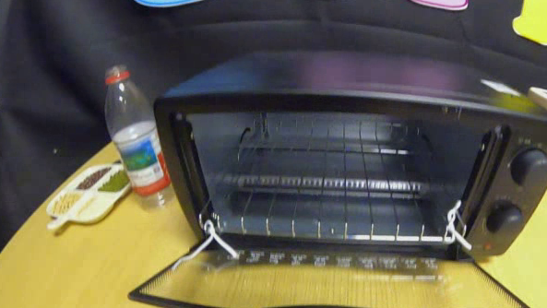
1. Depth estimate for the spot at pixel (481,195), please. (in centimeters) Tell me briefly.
Close to 20.4 cm.
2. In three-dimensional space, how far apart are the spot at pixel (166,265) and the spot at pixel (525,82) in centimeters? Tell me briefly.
92.5 cm or so.
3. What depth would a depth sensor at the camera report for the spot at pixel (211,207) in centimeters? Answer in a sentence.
I'd say 28.1 cm.
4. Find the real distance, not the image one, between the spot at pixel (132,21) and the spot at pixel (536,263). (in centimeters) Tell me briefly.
approx 96.0 cm
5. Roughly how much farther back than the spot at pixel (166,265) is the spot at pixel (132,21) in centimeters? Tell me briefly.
Approximately 31.2 cm.
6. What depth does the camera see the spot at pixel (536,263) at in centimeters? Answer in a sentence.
It's about 22.5 cm away.
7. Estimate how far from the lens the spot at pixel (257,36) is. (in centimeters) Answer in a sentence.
The camera is 63.1 cm from the spot at pixel (257,36).
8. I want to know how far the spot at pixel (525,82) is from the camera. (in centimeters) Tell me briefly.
Approximately 57.2 cm.
